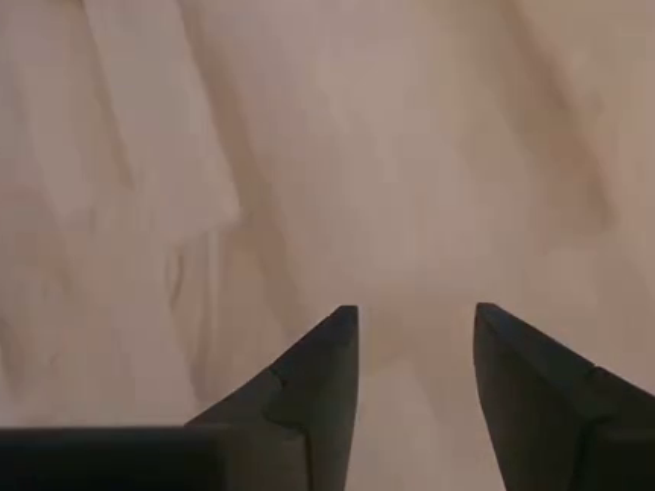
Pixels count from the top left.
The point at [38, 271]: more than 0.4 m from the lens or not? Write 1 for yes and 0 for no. 0
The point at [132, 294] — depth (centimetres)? 23 cm
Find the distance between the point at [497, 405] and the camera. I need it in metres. 0.09 m
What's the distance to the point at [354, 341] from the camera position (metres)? 0.09 m
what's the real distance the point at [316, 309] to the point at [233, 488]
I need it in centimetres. 17 cm
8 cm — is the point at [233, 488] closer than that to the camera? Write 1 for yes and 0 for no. 1
